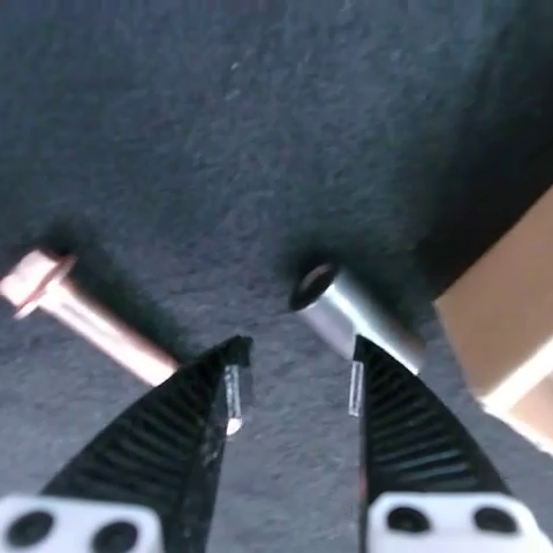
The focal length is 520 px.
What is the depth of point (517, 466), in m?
0.20
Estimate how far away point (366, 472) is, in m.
0.09
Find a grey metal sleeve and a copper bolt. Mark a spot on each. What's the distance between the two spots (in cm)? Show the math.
Grey metal sleeve: pixel (328, 298), depth ≈ 15.6 cm
Copper bolt: pixel (39, 282), depth ≈ 15.0 cm
Offset across the image ≈ 8.3 cm
Depth offset = 15.6 − 15.0 = 0.6 cm
Straight-line distance = √(offset across the image² + depth offset²) = √(8.3² + 0.6²) = 8.3 cm
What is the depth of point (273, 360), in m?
0.17
